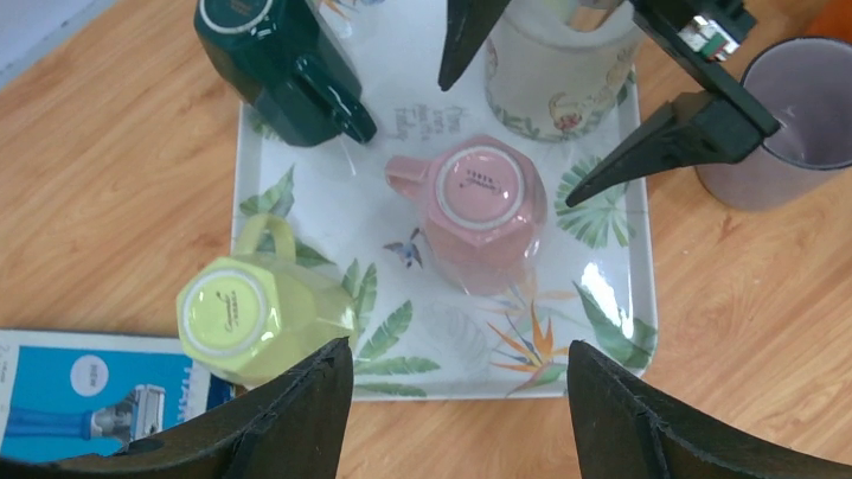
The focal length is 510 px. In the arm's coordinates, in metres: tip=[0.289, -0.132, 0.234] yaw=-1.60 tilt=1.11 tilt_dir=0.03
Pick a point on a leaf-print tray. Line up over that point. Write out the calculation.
Leaf-print tray: pixel (452, 344)
Going straight down, the gripper lands at: (489, 381)
Offset right in the image ≈ -0.027 m
Offset up in the image ≈ 0.026 m
Image right, in the arm's axes = (cos(yaw), sin(yaw)) = (cos(-1.60), sin(-1.60)) = (-0.029, -1.000)
Image up, in the arm's axes = (-sin(yaw), cos(yaw)) = (1.000, -0.029)
Move = offset right * image right + offset up * image up = -0.027 * (-0.029, -1.000) + 0.026 * (1.000, -0.029) = (0.027, 0.026) m
Target = tip + move = (0.289, -0.132) + (0.027, 0.026) = (0.316, -0.106) m
Length of the move = sqrt(0.027^2 + 0.026^2) = 0.037 m
Lined up already (within 0.02 m)? 0.037 >= 0.02, so no
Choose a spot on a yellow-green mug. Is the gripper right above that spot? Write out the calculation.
Yellow-green mug: pixel (263, 311)
Going straight down, the gripper lands at: (489, 381)
Offset right in the image ≈ -0.115 m
Offset up in the image ≈ 0.031 m
Image right, in the arm's axes = (cos(yaw), sin(yaw)) = (cos(-1.60), sin(-1.60)) = (-0.029, -1.000)
Image up, in the arm's axes = (-sin(yaw), cos(yaw)) = (1.000, -0.029)
Move = offset right * image right + offset up * image up = -0.115 * (-0.029, -1.000) + 0.031 * (1.000, -0.029) = (0.034, 0.114) m
Target = tip + move = (0.289, -0.132) + (0.034, 0.114) = (0.323, -0.018) m
Length of the move = sqrt(0.034^2 + 0.114^2) = 0.119 m
Lined up (within 0.02 m)? 0.119 >= 0.02, so no
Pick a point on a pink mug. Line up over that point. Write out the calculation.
Pink mug: pixel (476, 190)
Going straight down, the gripper lands at: (489, 381)
Offset right in the image ≈ -0.003 m
Offset up in the image ≈ 0.097 m
Image right, in the arm's axes = (cos(yaw), sin(yaw)) = (cos(-1.60), sin(-1.60)) = (-0.029, -1.000)
Image up, in the arm's axes = (-sin(yaw), cos(yaw)) = (1.000, -0.029)
Move = offset right * image right + offset up * image up = -0.003 * (-0.029, -1.000) + 0.097 * (1.000, -0.029) = (0.097, 0.000) m
Target = tip + move = (0.289, -0.132) + (0.097, 0.000) = (0.386, -0.132) m
Length of the move = sqrt(0.097^2 + 0.000^2) = 0.097 m
Lined up already (within 0.02 m)? 0.097 >= 0.02, so no
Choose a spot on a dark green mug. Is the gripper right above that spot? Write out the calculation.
Dark green mug: pixel (274, 53)
Going straight down, the gripper lands at: (489, 381)
Offset right in the image ≈ -0.129 m
Offset up in the image ≈ 0.192 m
Image right, in the arm's axes = (cos(yaw), sin(yaw)) = (cos(-1.60), sin(-1.60)) = (-0.029, -1.000)
Image up, in the arm's axes = (-sin(yaw), cos(yaw)) = (1.000, -0.029)
Move = offset right * image right + offset up * image up = -0.129 * (-0.029, -1.000) + 0.192 * (1.000, -0.029) = (0.196, 0.123) m
Target = tip + move = (0.289, -0.132) + (0.196, 0.123) = (0.485, -0.009) m
Length of the move = sqrt(0.196^2 + 0.123^2) = 0.231 m
Lined up (within 0.02 m)? 0.231 >= 0.02, so no
